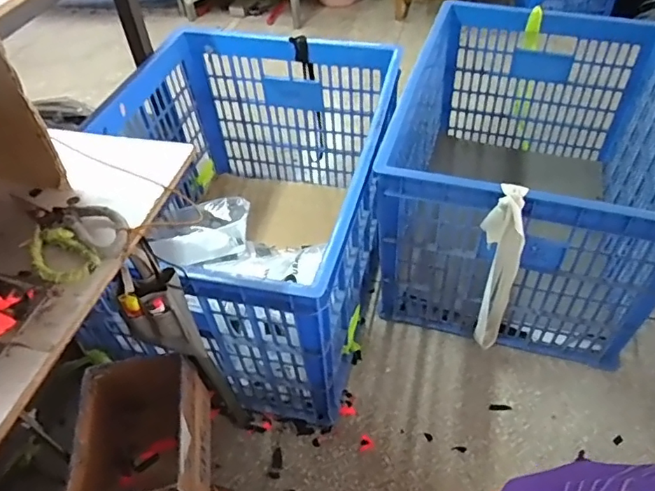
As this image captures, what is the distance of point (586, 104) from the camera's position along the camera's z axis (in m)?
1.527

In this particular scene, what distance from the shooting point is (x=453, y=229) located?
1082mm

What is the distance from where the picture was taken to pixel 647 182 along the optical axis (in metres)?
1.228

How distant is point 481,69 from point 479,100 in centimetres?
10.6

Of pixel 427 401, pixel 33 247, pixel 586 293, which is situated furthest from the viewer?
pixel 427 401

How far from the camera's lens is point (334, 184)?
1.664m

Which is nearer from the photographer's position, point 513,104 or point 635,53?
point 635,53

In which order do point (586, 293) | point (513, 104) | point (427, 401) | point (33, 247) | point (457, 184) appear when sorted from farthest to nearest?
point (513, 104) → point (427, 401) → point (586, 293) → point (457, 184) → point (33, 247)

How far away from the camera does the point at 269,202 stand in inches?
65.32

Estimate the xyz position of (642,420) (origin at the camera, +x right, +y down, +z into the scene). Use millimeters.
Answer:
(707, 393, 1097)

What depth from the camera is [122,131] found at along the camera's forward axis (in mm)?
1226

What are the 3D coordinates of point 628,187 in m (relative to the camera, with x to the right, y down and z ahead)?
(0.811, -0.157, 1.332)

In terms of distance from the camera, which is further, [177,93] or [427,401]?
[177,93]

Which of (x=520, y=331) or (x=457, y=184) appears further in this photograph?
(x=520, y=331)

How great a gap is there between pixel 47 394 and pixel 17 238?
27.55 inches

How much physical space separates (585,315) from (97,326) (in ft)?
3.436

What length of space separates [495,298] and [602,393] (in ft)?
1.205

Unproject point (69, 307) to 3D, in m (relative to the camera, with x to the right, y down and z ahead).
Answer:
(-0.266, 0.065, 0.561)

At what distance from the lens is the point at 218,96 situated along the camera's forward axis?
60.24 inches

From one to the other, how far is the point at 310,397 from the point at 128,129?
758 mm

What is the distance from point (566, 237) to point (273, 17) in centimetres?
195.8

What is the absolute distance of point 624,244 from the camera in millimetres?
937

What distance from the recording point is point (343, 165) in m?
1.596
